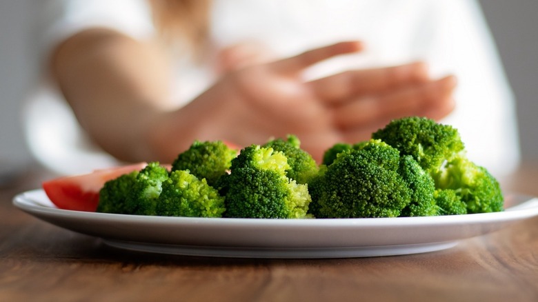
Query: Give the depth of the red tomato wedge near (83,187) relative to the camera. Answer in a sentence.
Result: From where the picture was taken, the red tomato wedge near (83,187) is about 48.6 cm away.
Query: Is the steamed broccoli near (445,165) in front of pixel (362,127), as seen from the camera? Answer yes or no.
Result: Yes.
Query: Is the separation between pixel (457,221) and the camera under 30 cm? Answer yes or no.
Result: No.
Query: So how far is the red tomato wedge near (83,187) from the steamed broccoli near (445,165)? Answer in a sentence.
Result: The vector from the red tomato wedge near (83,187) to the steamed broccoli near (445,165) has a length of 18.0 cm.
